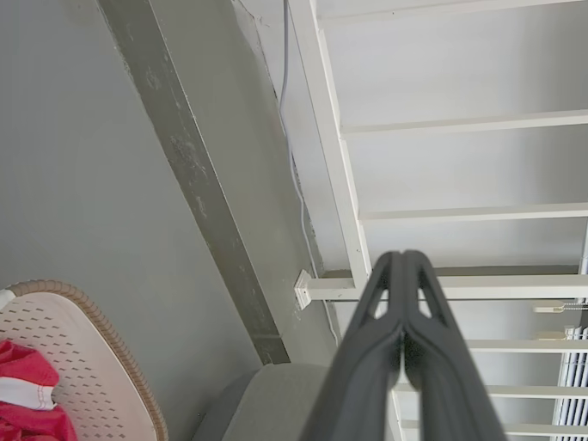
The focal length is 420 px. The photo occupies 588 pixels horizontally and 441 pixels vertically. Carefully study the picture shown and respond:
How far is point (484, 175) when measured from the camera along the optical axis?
0.966 m

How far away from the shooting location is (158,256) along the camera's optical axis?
0.707m

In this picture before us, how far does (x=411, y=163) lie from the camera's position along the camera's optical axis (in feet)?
3.321

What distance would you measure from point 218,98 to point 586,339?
97.4 centimetres

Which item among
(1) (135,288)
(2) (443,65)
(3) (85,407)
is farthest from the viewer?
(2) (443,65)

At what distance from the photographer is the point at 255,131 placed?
2.839ft

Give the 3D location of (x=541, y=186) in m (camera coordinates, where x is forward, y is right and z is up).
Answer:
(0.930, 0.595, 0.086)

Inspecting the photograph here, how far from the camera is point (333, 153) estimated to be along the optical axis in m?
0.784

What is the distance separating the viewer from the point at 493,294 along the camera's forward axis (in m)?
0.860

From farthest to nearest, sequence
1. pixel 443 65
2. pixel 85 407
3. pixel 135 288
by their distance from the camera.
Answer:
pixel 443 65, pixel 135 288, pixel 85 407

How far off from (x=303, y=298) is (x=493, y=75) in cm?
66.1

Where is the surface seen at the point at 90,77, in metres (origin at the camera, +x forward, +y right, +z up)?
(0.614, -0.259, 0.185)

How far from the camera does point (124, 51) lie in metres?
0.657

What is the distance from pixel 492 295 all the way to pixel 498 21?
572mm

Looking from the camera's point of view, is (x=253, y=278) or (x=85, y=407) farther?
(x=253, y=278)

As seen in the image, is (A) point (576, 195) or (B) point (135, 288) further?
(A) point (576, 195)

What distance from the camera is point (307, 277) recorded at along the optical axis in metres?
1.031

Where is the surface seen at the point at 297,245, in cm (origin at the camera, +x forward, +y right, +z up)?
(102.8, 0.9, -6.0)

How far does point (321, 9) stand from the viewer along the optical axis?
2.251 ft

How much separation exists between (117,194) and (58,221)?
97 mm

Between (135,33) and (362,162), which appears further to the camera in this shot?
(362,162)

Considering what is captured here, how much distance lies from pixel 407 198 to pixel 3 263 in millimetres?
825

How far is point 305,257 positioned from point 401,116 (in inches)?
16.22
